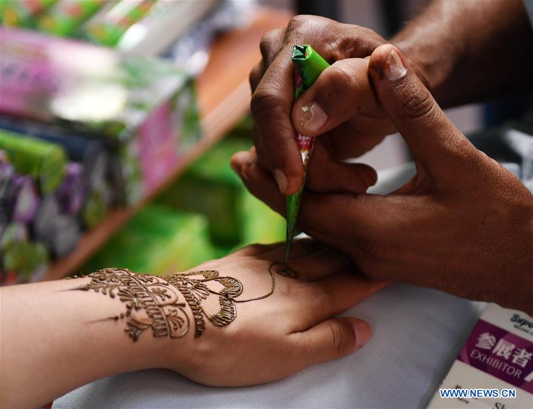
Compute the real length of the green foil wrapper seen at 305,143. I need it in m. Round it. Just the number.
0.12

Could you estimate how far the green foil wrapper seen at 305,143 is from the camera? I need it in m. Round it. Just the number.
0.55

